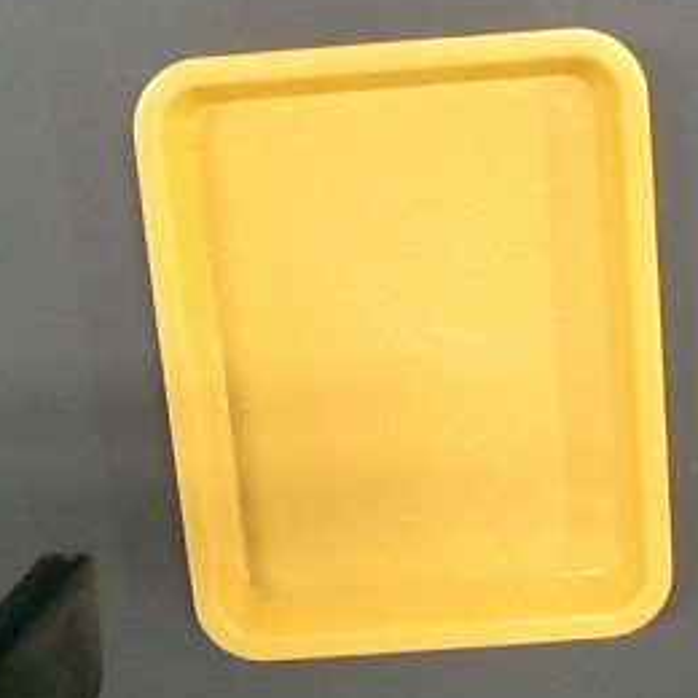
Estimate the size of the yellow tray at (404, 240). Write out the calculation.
Physical size: about 33.6 cm
Edge pixels: (385, 43), (430, 648)
Apparent size = sqrt((430 - 385)^2 + (648 - 43)^2) = 607 px
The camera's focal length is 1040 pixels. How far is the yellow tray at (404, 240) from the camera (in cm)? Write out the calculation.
Depth = focal length * physical size / apparent size = 1040 * 33.6 / 607 = 57.6 cm
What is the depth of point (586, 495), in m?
0.59
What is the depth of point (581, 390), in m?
0.58
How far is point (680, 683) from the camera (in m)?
0.61
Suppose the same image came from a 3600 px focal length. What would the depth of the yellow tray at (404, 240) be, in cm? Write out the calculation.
Depth = focal length * physical size / apparent size = 3600 * 33.6 / 607 = 199.3 cm
